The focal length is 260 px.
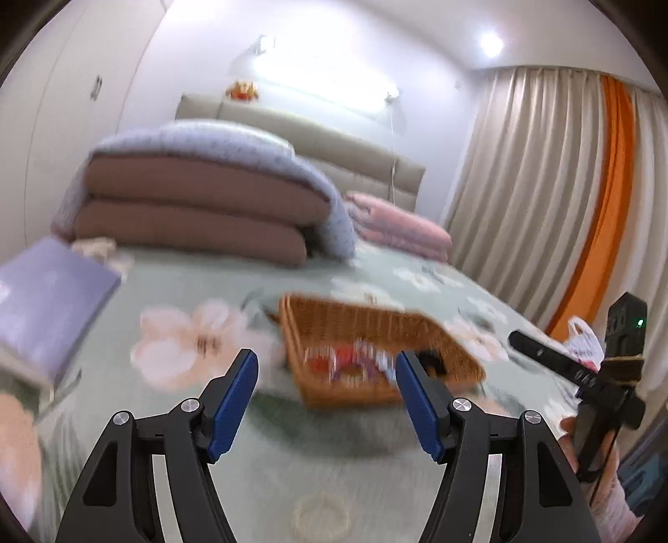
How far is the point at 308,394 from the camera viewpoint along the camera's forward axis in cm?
25.2

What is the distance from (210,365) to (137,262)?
1.081 feet

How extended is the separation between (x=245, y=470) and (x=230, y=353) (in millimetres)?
164

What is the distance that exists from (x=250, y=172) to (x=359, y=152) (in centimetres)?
137.3

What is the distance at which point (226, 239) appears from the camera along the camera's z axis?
55.8 centimetres

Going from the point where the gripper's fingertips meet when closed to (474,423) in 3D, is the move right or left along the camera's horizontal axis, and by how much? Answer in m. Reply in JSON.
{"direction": "right", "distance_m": 0.045}

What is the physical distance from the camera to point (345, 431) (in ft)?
0.82

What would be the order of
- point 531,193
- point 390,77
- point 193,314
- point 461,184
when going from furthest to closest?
1. point 461,184
2. point 390,77
3. point 531,193
4. point 193,314

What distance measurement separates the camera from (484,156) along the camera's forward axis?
1.77 metres

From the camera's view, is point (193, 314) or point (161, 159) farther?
point (161, 159)

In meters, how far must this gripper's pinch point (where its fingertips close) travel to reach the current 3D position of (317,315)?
0.26

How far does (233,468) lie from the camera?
17.3 cm

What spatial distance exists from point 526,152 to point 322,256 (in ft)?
6.10

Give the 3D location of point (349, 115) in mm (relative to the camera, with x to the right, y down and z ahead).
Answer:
(156, -1317, 1677)

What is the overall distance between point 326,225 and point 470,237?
5.760 ft

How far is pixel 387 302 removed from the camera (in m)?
0.64

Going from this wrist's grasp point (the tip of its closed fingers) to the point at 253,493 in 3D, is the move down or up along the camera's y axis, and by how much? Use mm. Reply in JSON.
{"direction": "down", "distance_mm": 139}

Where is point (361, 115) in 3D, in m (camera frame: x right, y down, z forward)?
(0.259, -1.341, 1.706)

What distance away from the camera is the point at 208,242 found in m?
0.55

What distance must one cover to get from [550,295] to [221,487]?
6.354 ft

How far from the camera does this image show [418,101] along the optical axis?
1.74m

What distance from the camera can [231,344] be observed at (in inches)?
12.84

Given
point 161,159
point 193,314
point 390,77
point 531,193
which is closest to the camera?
point 193,314

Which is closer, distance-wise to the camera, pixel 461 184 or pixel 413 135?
pixel 413 135

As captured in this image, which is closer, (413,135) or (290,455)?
(290,455)

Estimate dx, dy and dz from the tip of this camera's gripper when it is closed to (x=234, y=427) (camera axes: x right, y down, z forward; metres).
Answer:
(-0.032, 0.014, -0.056)

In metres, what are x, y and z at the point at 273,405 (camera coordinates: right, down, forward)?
(-0.061, 0.132, 0.258)
